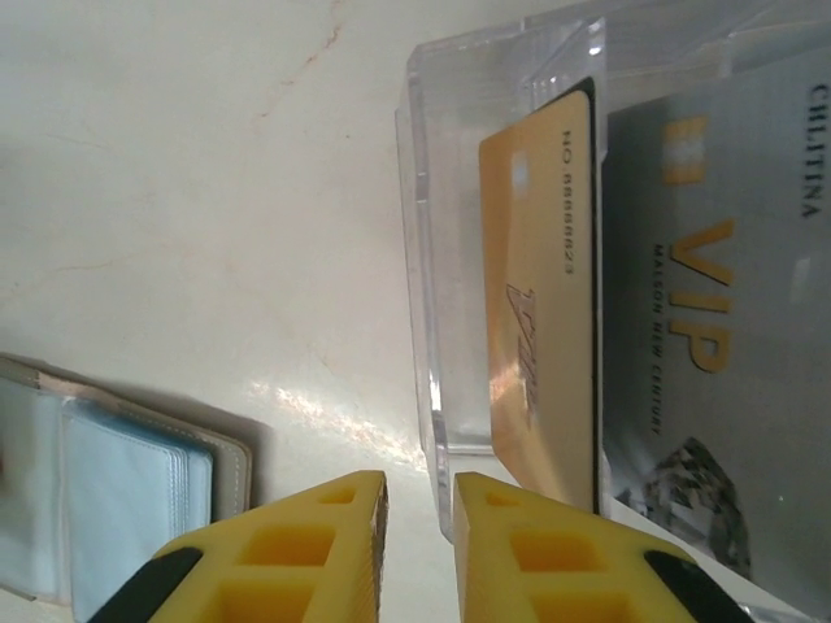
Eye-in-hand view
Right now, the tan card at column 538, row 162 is 6.4 centimeters from the gripper tips.
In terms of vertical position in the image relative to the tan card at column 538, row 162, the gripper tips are further down.
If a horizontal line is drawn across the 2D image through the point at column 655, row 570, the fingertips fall above it.
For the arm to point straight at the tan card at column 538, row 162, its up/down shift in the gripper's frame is 5.5 centimeters up.
